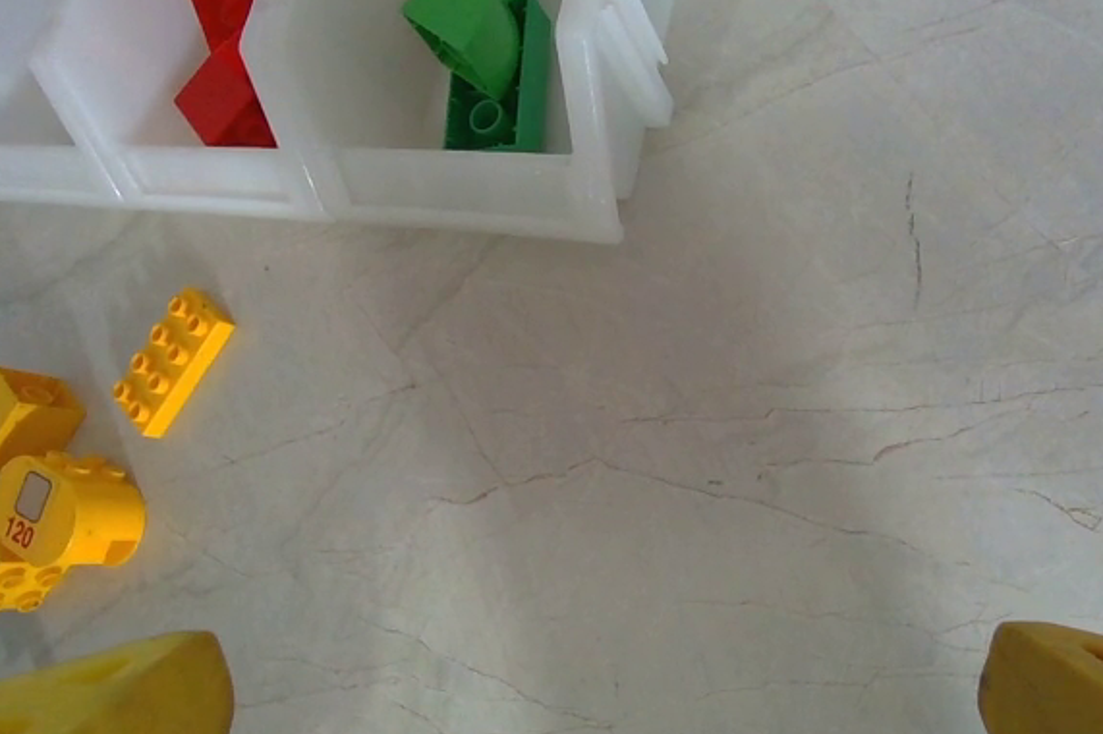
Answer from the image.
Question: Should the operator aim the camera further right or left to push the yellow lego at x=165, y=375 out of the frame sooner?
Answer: right

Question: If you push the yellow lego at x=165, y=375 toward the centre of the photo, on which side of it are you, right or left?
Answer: left

